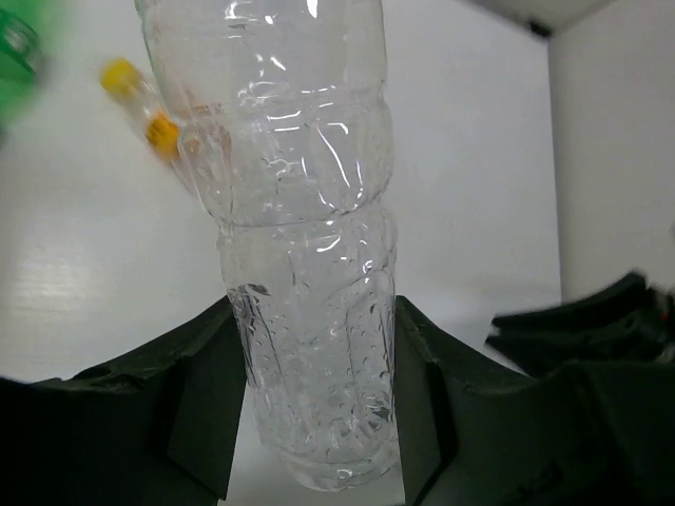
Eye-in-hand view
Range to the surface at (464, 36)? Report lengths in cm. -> 63.2 cm.
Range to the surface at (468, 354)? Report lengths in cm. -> 9.0 cm.
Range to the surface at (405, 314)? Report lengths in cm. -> 12.1 cm.
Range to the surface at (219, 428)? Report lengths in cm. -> 10.7 cm.
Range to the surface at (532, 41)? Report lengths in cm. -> 71.6 cm.
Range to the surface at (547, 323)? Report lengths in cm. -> 34.2 cm.
